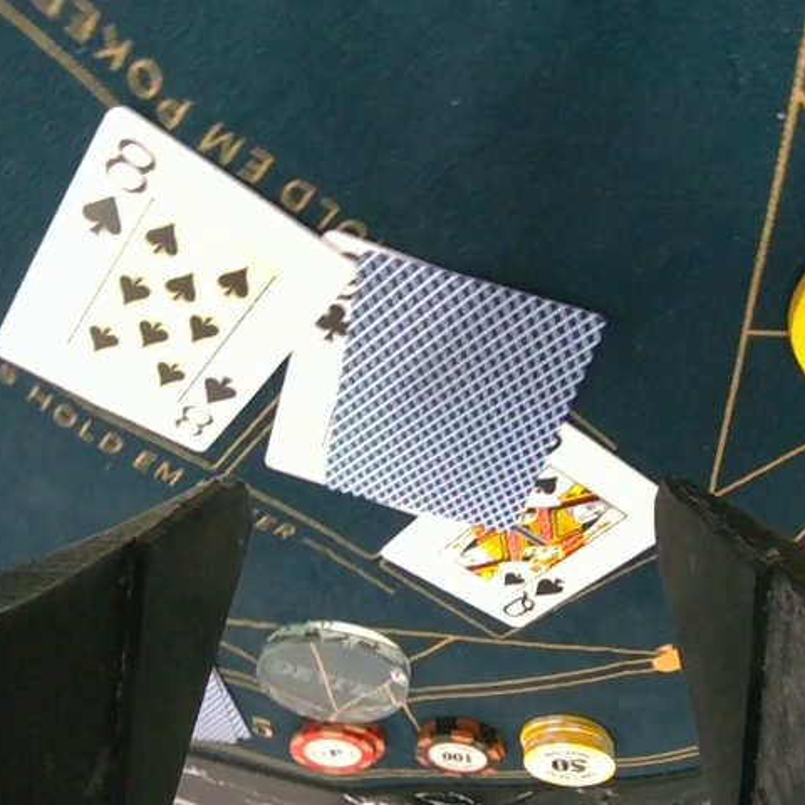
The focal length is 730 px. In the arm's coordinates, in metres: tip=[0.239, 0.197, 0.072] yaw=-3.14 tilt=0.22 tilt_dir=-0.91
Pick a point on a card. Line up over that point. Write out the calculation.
Card: at (180, 272)
Where the gripper would land: (481, 345)
Offset right in the image ≈ -0.075 m
Offset up in the image ≈ 0.019 m
Image right, in the arm's axes = (cos(yaw), sin(yaw)) = (cos(-3.14), sin(-3.14)) = (-1.000, -0.002)
Image up, in the arm's axes = (-sin(yaw), cos(yaw)) = (0.002, -1.000)
Move = offset right · image right + offset up · image up = -0.075 · (-1.000, -0.002) + 0.019 · (0.002, -1.000) = (0.075, -0.019) m
Goal = tip + move = (0.239, 0.197) + (0.075, -0.019) = (0.314, 0.178) m
Length of the move = √(0.075² + (-0.019)²) = 0.077 m
Already lined up (within 0.02 m)? 0.077 ≥ 0.02, so no
